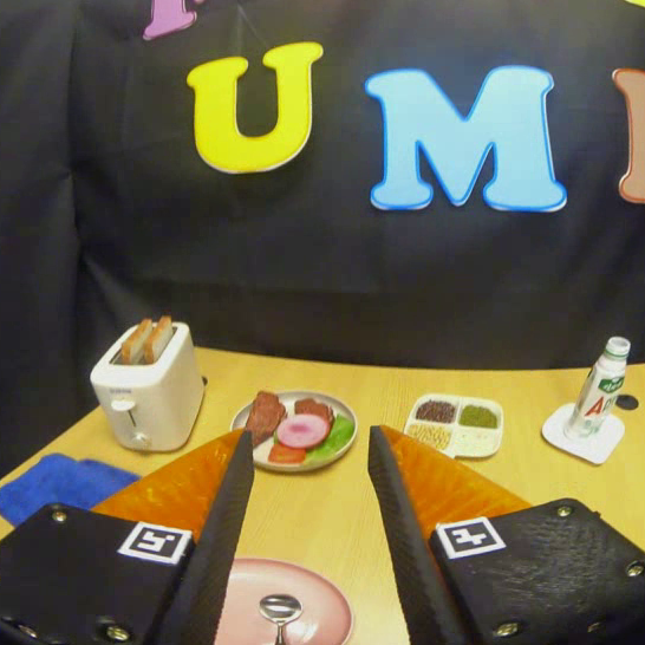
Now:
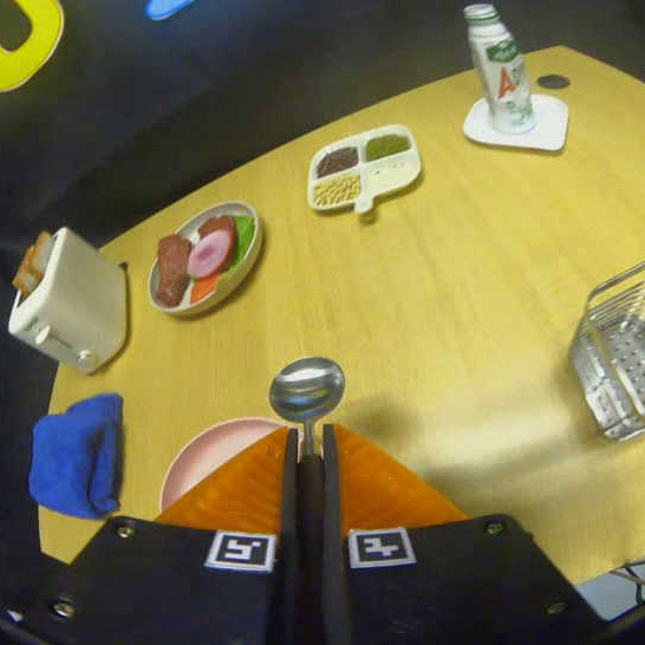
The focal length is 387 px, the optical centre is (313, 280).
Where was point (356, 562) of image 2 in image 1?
on the gripper
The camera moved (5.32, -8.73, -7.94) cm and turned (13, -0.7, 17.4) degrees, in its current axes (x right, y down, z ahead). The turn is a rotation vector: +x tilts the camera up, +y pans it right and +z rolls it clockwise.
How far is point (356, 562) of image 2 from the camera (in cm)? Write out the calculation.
In image 1: it moves with the camera, so can't triangulate
Depth ≈ 5.7 cm
